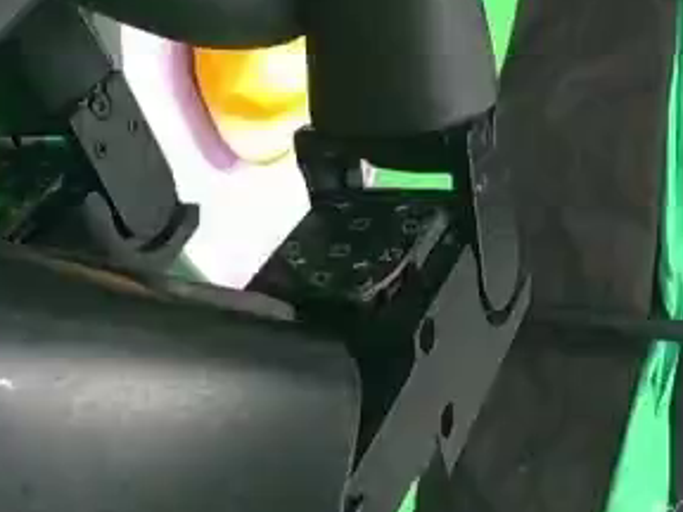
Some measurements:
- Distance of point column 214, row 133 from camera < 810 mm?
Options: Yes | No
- Yes
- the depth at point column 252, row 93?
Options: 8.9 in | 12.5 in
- 12.5 in
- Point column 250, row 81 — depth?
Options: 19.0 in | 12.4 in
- 12.4 in
